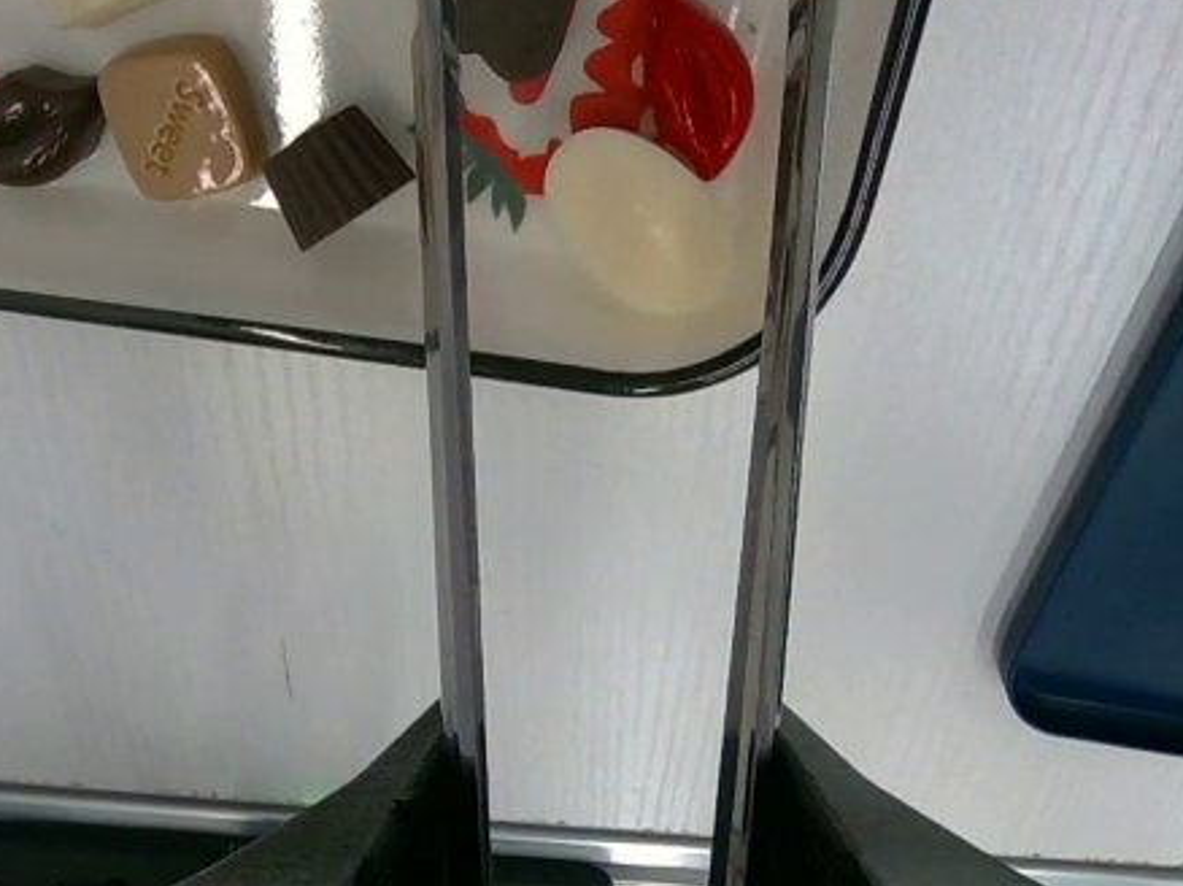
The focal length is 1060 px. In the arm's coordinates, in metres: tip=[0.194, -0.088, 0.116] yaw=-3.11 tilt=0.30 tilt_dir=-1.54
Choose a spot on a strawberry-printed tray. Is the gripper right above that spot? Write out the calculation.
Strawberry-printed tray: pixel (314, 14)
Going straight down, the gripper lands at: (612, 416)
Error right in the image ≈ -0.053 m
Error up in the image ≈ 0.081 m
Image right, in the arm's axes = (cos(yaw), sin(yaw)) = (cos(-3.11), sin(-3.11)) = (-1.000, -0.032)
Image up, in the arm's axes = (-sin(yaw), cos(yaw)) = (0.032, -1.000)
Move = error right × image right + error up × image up = -0.053 × (-1.000, -0.032) + 0.081 × (0.032, -1.000) = (0.056, -0.079) m
New position = tip + move = (0.194, -0.088) + (0.056, -0.079) = (0.250, -0.167) m
Length of the move = √(0.056² + (-0.079)²) = 0.097 m
Lined up (within 0.02 m)? 0.097 ≥ 0.02, so no
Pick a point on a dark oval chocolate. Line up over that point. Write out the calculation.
Dark oval chocolate: pixel (25, 128)
Going straight down, the gripper lands at: (612, 416)
Error right in the image ≈ -0.107 m
Error up in the image ≈ 0.063 m
Image right, in the arm's axes = (cos(yaw), sin(yaw)) = (cos(-3.11), sin(-3.11)) = (-1.000, -0.032)
Image up, in the arm's axes = (-sin(yaw), cos(yaw)) = (0.032, -1.000)
Move = error right × image right + error up × image up = -0.107 × (-1.000, -0.032) + 0.063 × (0.032, -1.000) = (0.109, -0.060) m
New position = tip + move = (0.194, -0.088) + (0.109, -0.060) = (0.303, -0.148) m
Length of the move = √(0.109² + (-0.060)²) = 0.124 m
Already lined up (within 0.02 m)? 0.124 ≥ 0.02, so no
